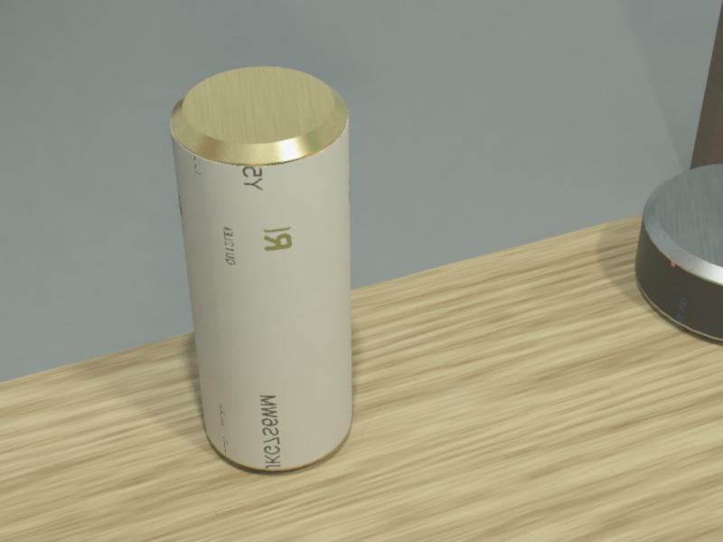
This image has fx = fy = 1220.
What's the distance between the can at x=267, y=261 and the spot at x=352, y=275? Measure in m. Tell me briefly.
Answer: Between the can at x=267, y=261 and the spot at x=352, y=275, the distance is 1.24m.
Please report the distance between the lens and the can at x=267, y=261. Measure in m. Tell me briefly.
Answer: The can at x=267, y=261 has a depth from the camera of 0.37m.
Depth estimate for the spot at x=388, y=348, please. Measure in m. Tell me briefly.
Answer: Looking through the camera, the spot at x=388, y=348 is about 0.48m away.
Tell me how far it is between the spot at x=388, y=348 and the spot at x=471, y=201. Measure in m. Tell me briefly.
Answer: The real-world distance between the spot at x=388, y=348 and the spot at x=471, y=201 is approximately 1.28m.
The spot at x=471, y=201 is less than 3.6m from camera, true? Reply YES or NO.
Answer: YES
